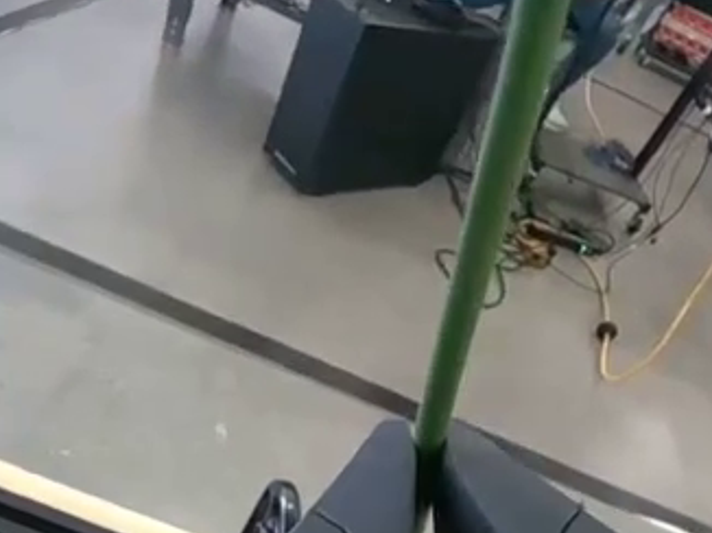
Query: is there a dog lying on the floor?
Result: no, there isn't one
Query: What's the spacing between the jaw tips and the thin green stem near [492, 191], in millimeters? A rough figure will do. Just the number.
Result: 44
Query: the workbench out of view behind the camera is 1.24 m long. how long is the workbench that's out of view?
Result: the workbench is 1.24 m long.
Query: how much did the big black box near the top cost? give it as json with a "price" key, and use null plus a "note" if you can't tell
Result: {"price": null, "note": "can't tell the price from a photo"}
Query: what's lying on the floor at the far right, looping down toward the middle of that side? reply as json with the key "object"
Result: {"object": "yellow cable"}
